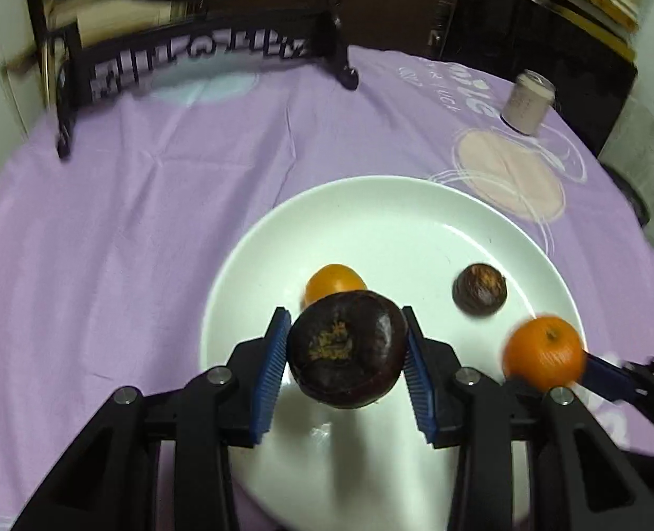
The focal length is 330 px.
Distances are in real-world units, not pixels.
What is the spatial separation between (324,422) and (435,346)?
105 mm

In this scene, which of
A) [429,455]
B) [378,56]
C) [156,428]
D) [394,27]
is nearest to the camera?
[156,428]

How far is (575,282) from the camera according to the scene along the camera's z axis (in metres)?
0.249

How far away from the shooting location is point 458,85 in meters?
0.444

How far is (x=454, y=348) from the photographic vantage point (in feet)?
0.658

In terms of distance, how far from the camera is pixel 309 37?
1.207 feet

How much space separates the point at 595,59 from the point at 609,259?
46.16 inches

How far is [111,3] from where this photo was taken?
0.599 m

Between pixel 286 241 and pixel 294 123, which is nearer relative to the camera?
pixel 286 241

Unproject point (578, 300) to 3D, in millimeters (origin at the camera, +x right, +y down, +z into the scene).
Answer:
(234, 40, 238)

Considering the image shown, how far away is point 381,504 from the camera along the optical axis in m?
0.142

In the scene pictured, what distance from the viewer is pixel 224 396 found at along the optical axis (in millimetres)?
75

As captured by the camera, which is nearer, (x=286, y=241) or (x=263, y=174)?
(x=286, y=241)

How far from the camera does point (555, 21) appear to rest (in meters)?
0.669

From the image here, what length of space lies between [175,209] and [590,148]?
5.452 ft

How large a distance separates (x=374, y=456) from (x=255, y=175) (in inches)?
9.12

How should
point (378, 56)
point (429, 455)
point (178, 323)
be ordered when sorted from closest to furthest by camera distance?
point (429, 455) < point (178, 323) < point (378, 56)

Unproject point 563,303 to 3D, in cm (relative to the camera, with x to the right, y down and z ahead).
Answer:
(17.9, 3.4, 19.9)

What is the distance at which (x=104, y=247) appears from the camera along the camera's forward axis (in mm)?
207

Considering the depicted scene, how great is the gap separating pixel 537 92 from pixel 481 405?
1.512ft

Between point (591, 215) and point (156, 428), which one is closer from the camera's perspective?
point (156, 428)

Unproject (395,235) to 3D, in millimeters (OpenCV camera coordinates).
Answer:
(51, -22, 237)

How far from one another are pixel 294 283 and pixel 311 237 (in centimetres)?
3.4
